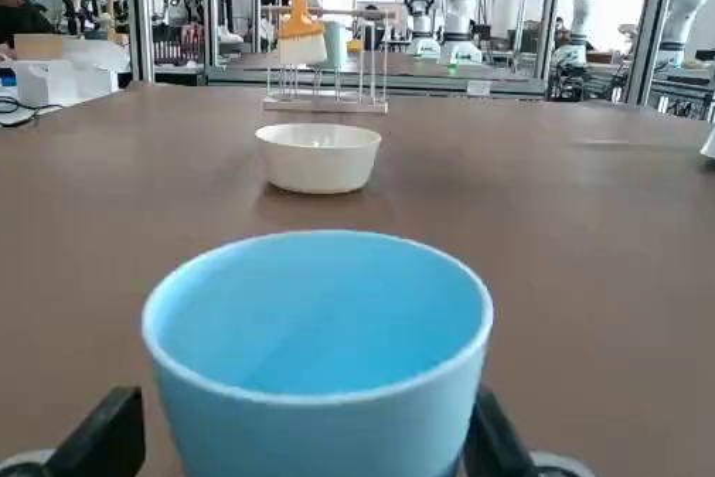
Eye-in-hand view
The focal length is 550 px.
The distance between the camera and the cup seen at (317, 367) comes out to 6.3 inches.
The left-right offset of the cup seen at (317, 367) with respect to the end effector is 0.1 inches right.
